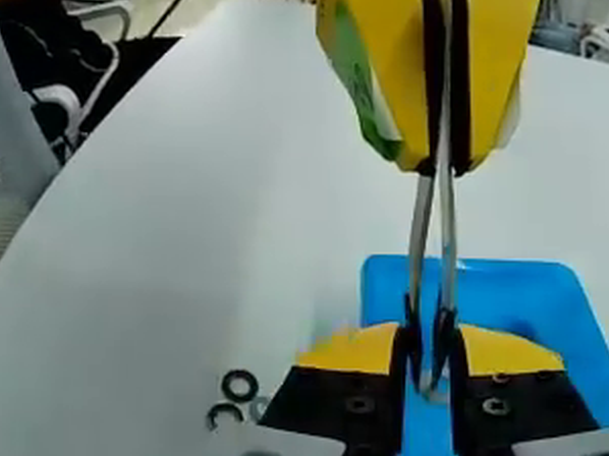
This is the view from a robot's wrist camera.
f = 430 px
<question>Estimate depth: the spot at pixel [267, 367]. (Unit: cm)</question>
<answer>The depth is 22.8 cm.</answer>
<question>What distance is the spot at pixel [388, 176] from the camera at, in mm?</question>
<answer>Somewhere near 361 mm.</answer>
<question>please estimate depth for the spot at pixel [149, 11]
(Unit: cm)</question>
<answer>Roughly 269.0 cm.</answer>
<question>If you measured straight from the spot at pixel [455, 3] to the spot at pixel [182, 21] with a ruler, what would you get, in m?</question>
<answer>2.929 m or so.</answer>
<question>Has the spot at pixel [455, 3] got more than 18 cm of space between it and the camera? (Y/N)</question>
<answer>N</answer>
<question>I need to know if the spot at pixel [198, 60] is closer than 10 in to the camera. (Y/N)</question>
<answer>N</answer>
